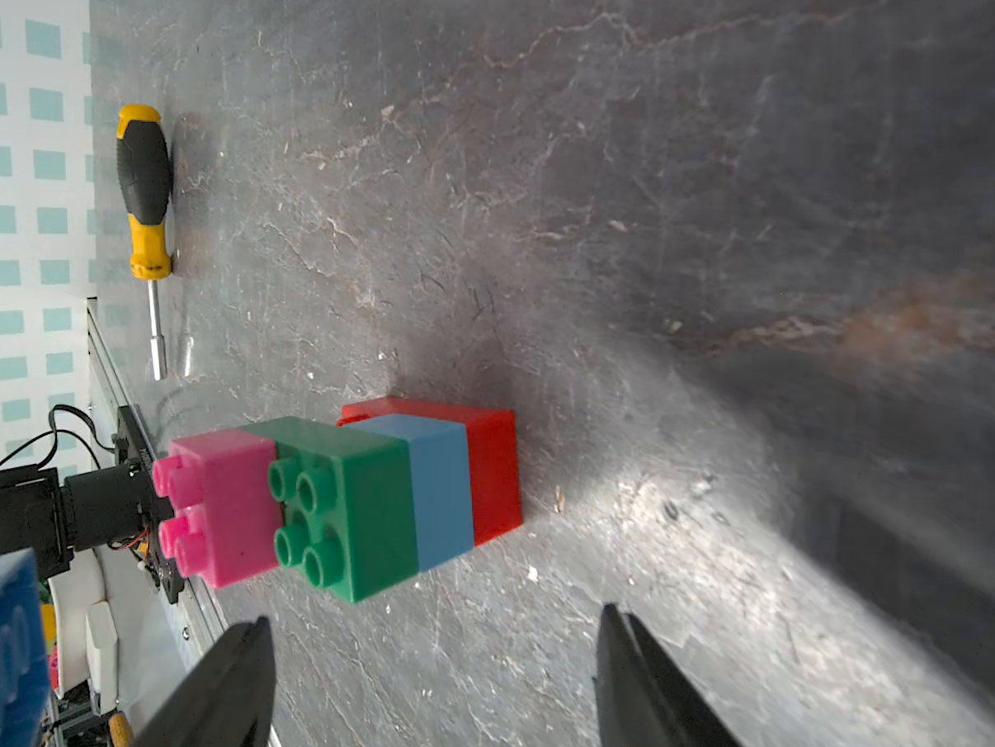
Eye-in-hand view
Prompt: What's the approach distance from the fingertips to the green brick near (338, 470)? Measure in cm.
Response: 3.6

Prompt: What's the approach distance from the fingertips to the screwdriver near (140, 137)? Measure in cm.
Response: 31.4

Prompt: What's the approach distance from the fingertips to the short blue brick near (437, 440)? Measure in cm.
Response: 5.2

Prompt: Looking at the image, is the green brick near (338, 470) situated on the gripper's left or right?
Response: left

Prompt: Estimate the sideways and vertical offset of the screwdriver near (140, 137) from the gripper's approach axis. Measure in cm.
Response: left: 18.6, then up: 4.4

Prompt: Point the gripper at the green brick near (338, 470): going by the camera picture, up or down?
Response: up

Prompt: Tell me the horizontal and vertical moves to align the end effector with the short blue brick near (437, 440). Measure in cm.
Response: right: 0.3, then up: 0.8

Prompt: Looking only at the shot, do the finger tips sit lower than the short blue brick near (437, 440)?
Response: yes

